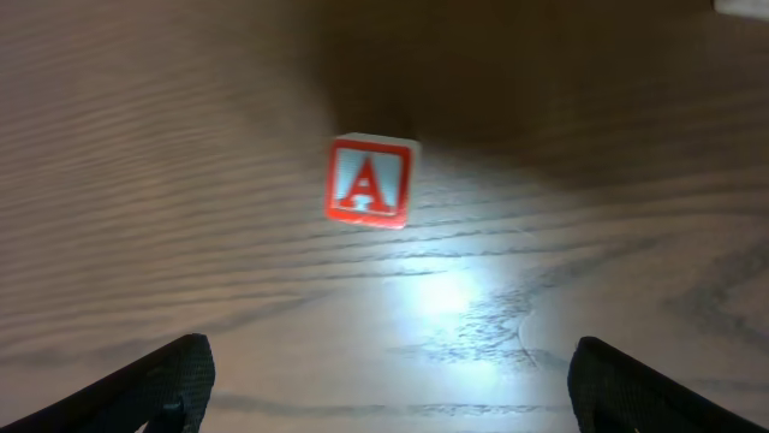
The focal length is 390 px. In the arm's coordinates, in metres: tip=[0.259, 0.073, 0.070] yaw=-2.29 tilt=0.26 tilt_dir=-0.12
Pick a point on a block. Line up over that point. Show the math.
Block: pixel (370, 181)
Where the gripper would land: (413, 248)
Gap right in the image ≈ -0.014 m
Gap up in the image ≈ 0.034 m
Image right, in the arm's axes = (cos(yaw), sin(yaw)) = (cos(-2.29), sin(-2.29)) = (-0.659, -0.752)
Image up, in the arm's axes = (-sin(yaw), cos(yaw)) = (0.752, -0.659)
Move = gap right × image right + gap up × image up = -0.014 × (-0.659, -0.752) + 0.034 × (0.752, -0.659) = (0.035, -0.012) m
New position = tip + move = (0.259, 0.073) + (0.035, -0.012) = (0.294, 0.061) m
Length of the move = √(0.035² + (-0.012)²) = 0.037 m
Lined up before moving (within 0.02 m)? 0.037 ≥ 0.02, so no
